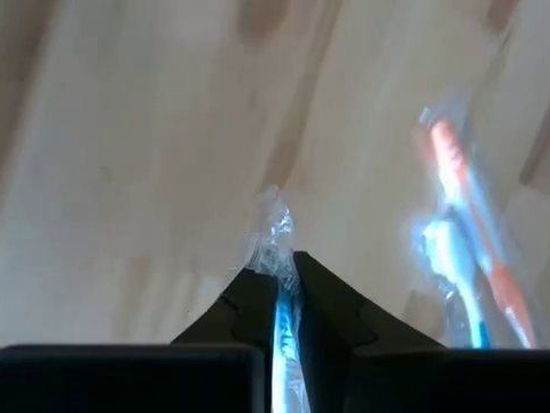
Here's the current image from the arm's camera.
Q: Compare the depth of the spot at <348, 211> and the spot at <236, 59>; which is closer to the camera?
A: The spot at <236, 59>.
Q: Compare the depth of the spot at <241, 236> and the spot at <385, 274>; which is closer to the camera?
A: The spot at <241, 236>.
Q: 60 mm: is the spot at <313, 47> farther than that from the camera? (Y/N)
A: Y.
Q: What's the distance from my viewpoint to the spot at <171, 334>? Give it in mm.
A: About 149 mm.
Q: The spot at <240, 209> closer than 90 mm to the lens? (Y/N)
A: N.
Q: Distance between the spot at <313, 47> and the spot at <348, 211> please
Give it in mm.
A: About 69 mm.
